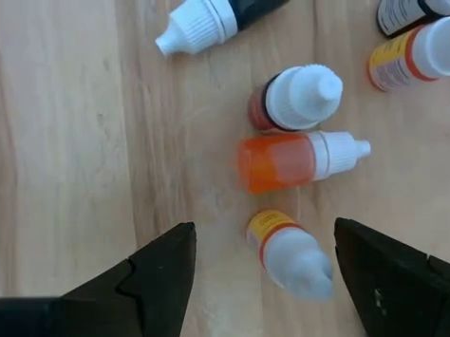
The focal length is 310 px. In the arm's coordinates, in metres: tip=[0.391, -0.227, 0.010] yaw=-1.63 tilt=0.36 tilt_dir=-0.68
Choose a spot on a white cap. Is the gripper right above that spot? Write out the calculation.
White cap: at (290, 251)
Spot straight below the gripper: (263, 227)
Offset right in the picture ≈ 0.000 m
Offset up in the picture ≈ -0.002 m
Picture right, in the arm's axes = (cos(yaw), sin(yaw)) = (cos(-1.63), sin(-1.63)) = (-0.059, -0.998)
Picture up, in the arm's axes = (-sin(yaw), cos(yaw)) = (0.998, -0.059)
Move = offset right × picture right + offset up × picture up = 0.000 × (-0.059, -0.998) + (-0.002) × (0.998, -0.059) = (-0.002, 0.000) m
New position = tip + move = (0.391, -0.227) + (-0.002, 0.000) = (0.389, -0.227) m
Distance to move = √((-0.002)² + 0.000²) = 0.002 m
Lined up (within 0.02 m)? 0.002 < 0.02, so yes
